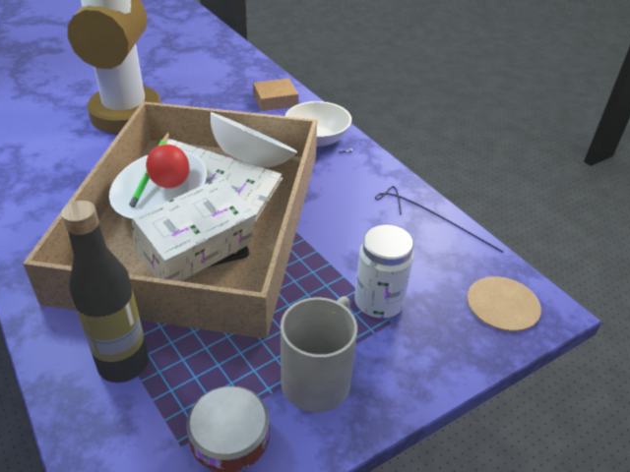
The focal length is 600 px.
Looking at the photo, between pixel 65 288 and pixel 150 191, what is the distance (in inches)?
8.36

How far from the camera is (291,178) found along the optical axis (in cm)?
98.3

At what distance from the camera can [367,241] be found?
71.6 centimetres

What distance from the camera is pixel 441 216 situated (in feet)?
3.03

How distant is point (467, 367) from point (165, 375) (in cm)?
35.4

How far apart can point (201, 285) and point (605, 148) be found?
195.3cm

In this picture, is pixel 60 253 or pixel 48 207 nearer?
pixel 60 253

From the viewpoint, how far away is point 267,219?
0.90 m

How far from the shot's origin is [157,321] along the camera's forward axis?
74.9 cm

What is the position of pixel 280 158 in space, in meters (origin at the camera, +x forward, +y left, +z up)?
(0.903, 0.053, 0.116)

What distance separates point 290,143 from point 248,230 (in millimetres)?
265

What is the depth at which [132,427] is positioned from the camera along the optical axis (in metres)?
0.64

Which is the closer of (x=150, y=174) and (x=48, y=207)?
(x=150, y=174)

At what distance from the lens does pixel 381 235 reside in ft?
2.38

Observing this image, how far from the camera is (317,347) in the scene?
71.2 cm

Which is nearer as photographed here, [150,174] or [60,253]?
[60,253]

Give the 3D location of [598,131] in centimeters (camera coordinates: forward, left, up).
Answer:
(215.1, -99.5, 36.9)

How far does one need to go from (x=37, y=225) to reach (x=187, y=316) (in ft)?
1.04

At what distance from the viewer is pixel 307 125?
0.99m

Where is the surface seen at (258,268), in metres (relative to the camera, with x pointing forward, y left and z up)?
(0.825, 0.078, -0.045)

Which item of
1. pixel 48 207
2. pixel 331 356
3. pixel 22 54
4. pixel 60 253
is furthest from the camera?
pixel 22 54

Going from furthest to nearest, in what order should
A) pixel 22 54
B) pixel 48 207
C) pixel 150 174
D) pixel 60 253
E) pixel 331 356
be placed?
1. pixel 22 54
2. pixel 48 207
3. pixel 150 174
4. pixel 60 253
5. pixel 331 356

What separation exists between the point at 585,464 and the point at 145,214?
1146 millimetres
